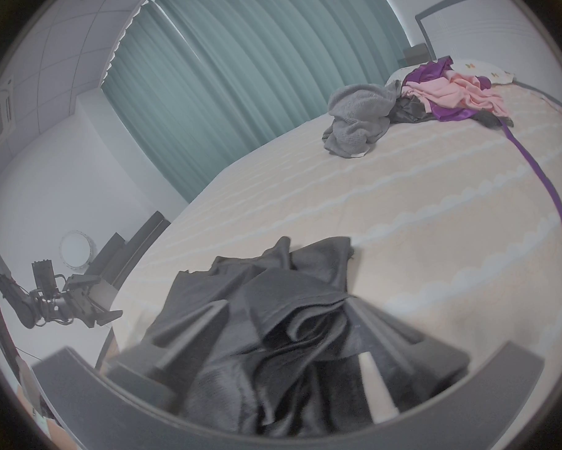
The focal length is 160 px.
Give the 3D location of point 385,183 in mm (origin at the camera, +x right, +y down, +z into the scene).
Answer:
(136, -53, 182)

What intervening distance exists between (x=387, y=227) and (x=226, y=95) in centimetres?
177.7

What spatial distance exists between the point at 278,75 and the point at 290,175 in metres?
1.345

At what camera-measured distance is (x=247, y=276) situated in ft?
0.549

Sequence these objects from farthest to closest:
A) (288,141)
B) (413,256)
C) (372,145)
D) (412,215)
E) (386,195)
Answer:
(288,141) → (372,145) → (386,195) → (412,215) → (413,256)

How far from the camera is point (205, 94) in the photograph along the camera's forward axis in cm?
124.1

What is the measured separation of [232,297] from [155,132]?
8.372 ft

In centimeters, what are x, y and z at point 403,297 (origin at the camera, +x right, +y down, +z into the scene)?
(8.8, 5.3, 9.2)

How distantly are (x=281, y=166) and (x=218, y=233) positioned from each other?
0.269 meters

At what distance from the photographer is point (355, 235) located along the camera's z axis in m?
0.157

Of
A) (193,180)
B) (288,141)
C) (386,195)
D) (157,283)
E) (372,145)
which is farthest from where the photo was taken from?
(193,180)

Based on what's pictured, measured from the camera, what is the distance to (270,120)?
136.4cm

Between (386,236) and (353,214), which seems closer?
(386,236)

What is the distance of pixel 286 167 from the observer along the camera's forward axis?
43.3cm

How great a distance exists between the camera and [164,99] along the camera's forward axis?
4.230 feet

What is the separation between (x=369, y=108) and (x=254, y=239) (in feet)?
1.119

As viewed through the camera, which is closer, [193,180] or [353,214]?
[353,214]

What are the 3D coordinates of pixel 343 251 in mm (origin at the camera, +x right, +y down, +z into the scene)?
(51, 22, 123)

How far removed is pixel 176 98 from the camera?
4.190 feet

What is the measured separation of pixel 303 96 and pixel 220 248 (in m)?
1.475

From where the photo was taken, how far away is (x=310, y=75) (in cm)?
100.5

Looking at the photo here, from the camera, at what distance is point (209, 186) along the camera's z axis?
1.073 metres

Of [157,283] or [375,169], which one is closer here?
[375,169]
